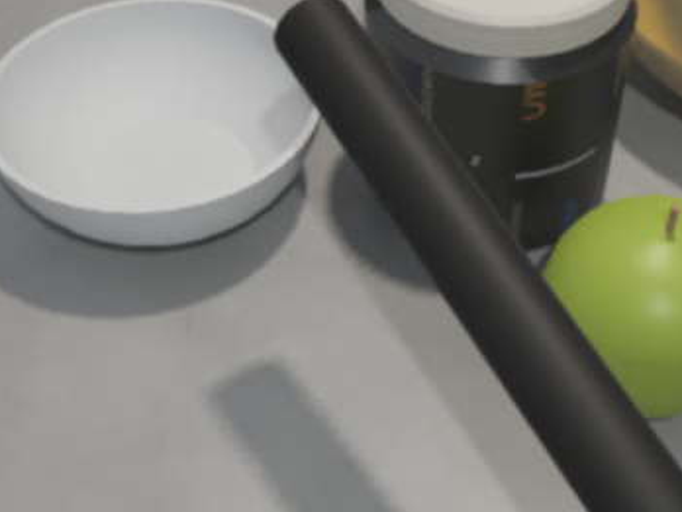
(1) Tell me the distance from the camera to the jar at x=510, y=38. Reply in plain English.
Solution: Along the camera's viewing axis, the jar at x=510, y=38 is 0.35 m out.
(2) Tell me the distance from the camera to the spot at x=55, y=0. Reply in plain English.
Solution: Along the camera's viewing axis, the spot at x=55, y=0 is 0.53 m out.
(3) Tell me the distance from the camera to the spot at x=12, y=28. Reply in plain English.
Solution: Along the camera's viewing axis, the spot at x=12, y=28 is 0.52 m out.
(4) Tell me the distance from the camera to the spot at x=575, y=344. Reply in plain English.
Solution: Along the camera's viewing axis, the spot at x=575, y=344 is 0.26 m out.
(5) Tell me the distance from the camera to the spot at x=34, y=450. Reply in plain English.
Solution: Along the camera's viewing axis, the spot at x=34, y=450 is 0.37 m out.
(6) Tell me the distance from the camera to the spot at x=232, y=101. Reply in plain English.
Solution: Along the camera's viewing axis, the spot at x=232, y=101 is 0.47 m out.
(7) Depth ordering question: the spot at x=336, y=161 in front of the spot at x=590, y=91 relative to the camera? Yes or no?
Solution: no
